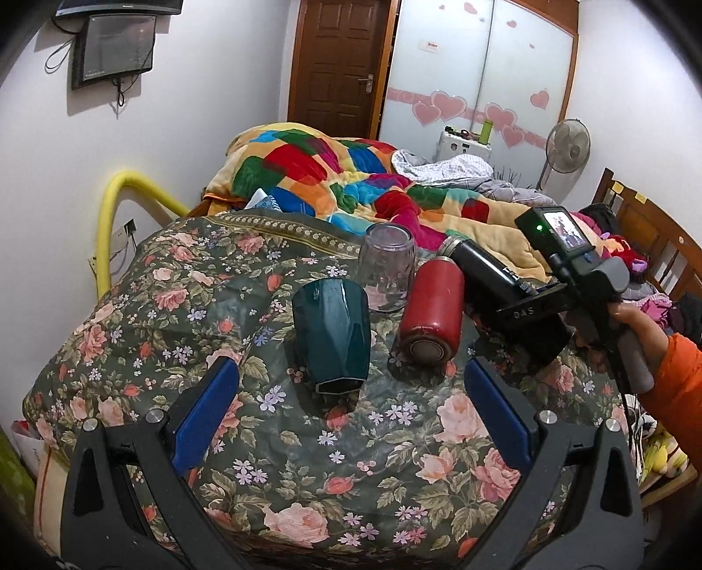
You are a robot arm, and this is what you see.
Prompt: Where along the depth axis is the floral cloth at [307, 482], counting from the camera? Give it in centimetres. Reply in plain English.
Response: Relative to the camera, the floral cloth at [307, 482] sits at a depth of 16.4cm.

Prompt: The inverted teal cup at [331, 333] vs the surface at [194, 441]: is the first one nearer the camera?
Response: No.

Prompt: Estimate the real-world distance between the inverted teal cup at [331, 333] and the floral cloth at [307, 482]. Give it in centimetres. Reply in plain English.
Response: Measured in 3D, the distance from the inverted teal cup at [331, 333] to the floral cloth at [307, 482] is 12.4cm.

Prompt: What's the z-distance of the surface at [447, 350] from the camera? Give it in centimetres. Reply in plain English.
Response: The range from the camera to the surface at [447, 350] is 22.5cm.

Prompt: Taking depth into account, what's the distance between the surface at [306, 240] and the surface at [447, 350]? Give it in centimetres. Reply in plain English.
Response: Going straight from the surface at [306, 240] to the surface at [447, 350] covers 36.5cm.

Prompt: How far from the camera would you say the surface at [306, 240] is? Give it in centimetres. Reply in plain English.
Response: The distance from the camera to the surface at [306, 240] comes out to 51.4cm.

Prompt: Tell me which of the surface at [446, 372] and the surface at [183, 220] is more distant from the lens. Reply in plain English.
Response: Between the surface at [183, 220] and the surface at [446, 372], the one that lies farther from the camera is the surface at [183, 220].

